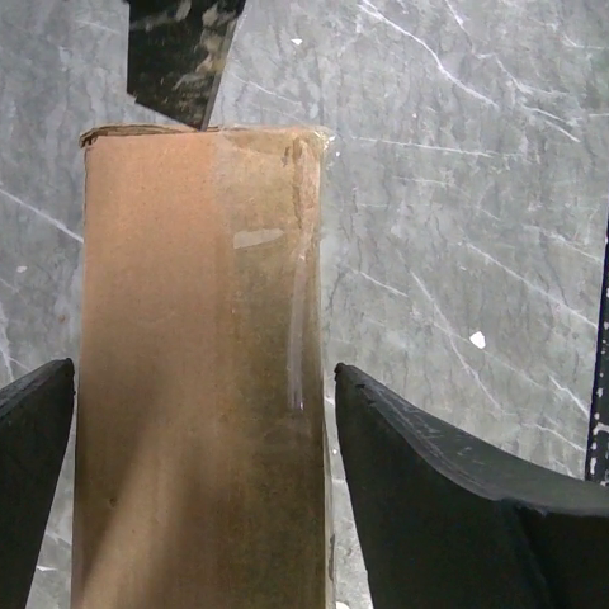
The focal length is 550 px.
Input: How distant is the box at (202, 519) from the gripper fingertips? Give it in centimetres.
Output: Around 3.9 centimetres
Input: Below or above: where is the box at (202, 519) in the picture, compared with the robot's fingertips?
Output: Below
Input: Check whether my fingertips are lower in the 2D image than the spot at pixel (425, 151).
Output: Yes
